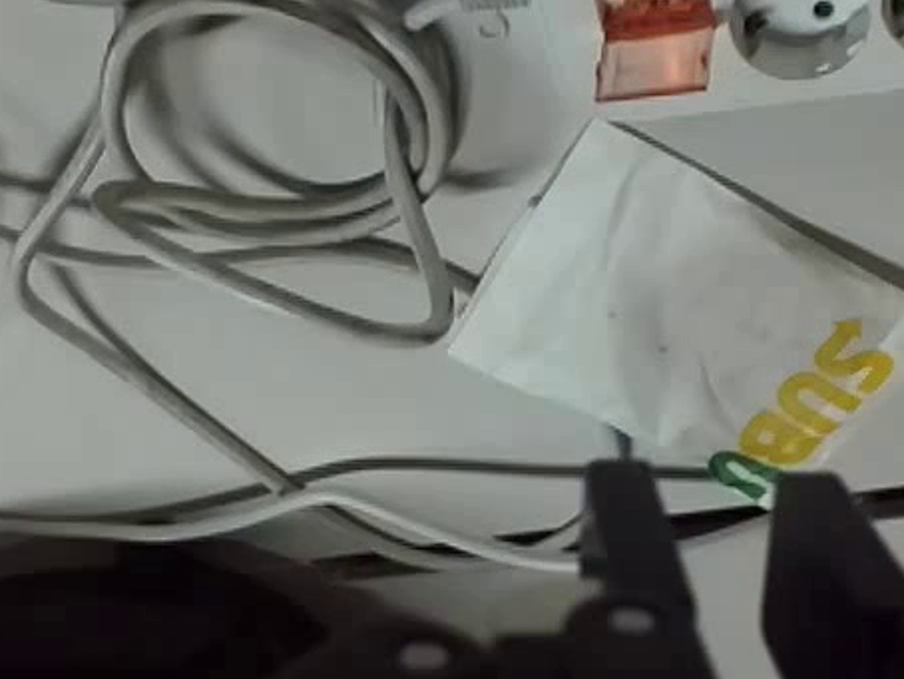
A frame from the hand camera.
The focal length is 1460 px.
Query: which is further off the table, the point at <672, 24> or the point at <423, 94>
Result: The point at <672, 24>.
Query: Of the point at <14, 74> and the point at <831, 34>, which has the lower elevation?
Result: The point at <14, 74>.
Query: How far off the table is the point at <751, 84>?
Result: 1.6 inches.
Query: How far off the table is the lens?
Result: 16.0 inches.
